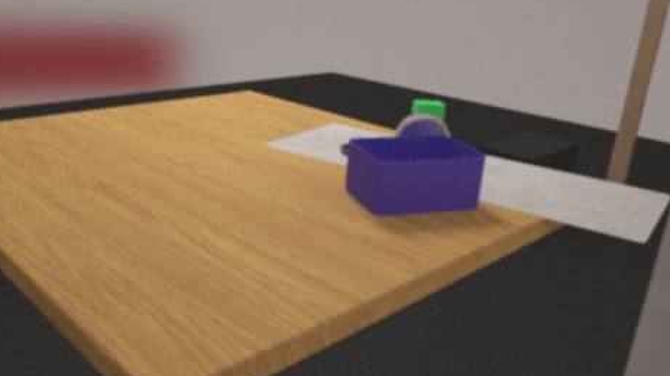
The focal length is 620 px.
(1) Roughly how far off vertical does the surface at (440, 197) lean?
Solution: approx. 0 deg
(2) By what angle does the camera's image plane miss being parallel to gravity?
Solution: approx. 19 deg
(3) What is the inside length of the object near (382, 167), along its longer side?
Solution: approx. 6.0 in
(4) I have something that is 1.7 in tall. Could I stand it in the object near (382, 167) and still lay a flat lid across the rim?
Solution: yes
